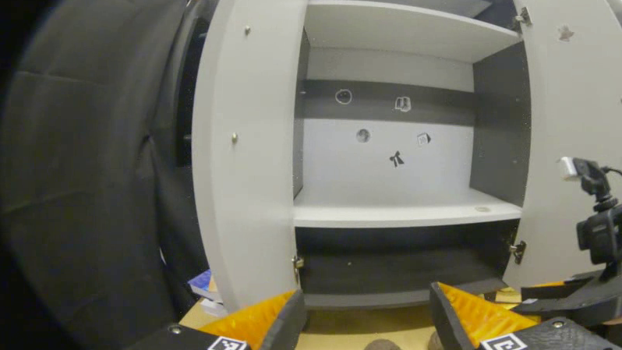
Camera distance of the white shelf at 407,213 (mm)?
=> 411 millimeters
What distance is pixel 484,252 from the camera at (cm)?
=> 50.8 centimeters
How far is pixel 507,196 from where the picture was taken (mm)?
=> 438 millimeters
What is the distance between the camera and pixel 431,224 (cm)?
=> 38.1 centimeters
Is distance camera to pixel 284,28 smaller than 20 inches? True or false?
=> true
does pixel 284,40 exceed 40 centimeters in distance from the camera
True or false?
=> false
